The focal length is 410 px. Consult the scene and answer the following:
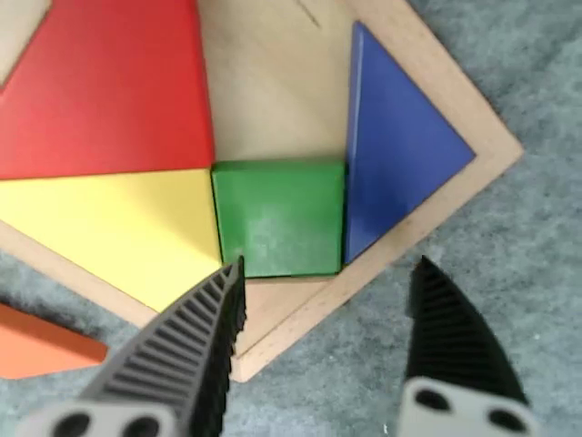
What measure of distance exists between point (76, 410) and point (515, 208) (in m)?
0.131

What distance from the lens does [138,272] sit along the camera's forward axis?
127mm

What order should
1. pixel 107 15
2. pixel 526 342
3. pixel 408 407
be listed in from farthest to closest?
pixel 526 342, pixel 107 15, pixel 408 407

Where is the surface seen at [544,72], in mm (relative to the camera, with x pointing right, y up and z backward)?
(70, 40, -113)

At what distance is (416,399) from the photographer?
0.074m

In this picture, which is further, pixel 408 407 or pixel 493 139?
pixel 493 139

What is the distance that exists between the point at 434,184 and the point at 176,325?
0.080m

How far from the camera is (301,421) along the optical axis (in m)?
0.178

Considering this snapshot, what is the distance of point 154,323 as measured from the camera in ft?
0.309

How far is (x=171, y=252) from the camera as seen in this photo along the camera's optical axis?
12.4 centimetres

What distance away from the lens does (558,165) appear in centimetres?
12.6

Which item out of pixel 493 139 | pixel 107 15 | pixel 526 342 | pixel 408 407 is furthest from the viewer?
pixel 526 342

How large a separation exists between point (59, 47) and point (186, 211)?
50 mm

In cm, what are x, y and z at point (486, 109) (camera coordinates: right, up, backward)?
(5.2, 2.9, -11.0)

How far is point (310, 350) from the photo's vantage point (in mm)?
158

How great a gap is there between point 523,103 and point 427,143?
0.031m

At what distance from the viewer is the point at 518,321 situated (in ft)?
0.516

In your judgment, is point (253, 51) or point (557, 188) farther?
point (557, 188)

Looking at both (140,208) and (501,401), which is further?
(140,208)

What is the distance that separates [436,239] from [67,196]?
0.114 m

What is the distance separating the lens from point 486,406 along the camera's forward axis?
2.79 inches

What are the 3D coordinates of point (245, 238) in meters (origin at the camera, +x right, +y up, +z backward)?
(-0.013, -0.006, -0.122)

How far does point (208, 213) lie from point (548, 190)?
0.349 ft
